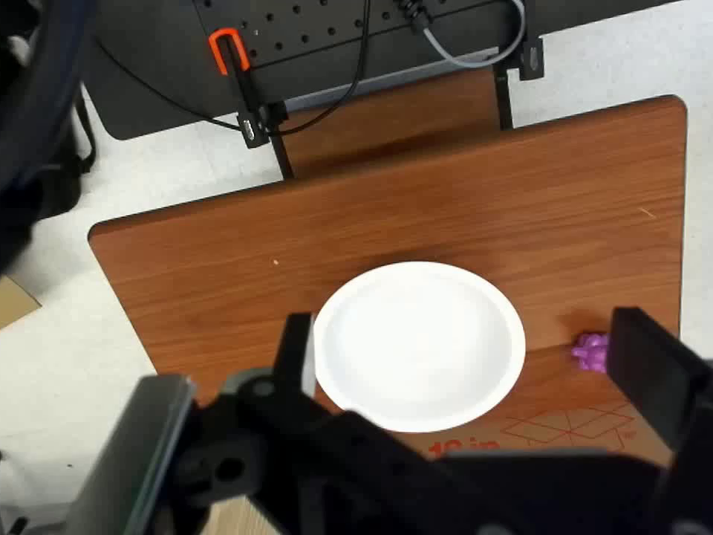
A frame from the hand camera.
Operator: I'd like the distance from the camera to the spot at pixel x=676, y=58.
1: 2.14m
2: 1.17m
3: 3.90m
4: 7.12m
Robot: 2
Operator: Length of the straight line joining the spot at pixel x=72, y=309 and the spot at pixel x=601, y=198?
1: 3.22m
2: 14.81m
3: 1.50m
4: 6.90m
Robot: 3
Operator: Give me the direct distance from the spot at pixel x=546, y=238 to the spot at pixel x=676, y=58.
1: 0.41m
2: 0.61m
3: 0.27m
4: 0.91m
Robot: 4
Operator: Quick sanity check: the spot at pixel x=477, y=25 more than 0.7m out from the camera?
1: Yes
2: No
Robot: 2
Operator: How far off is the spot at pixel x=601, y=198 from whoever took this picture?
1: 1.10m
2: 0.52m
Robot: 2
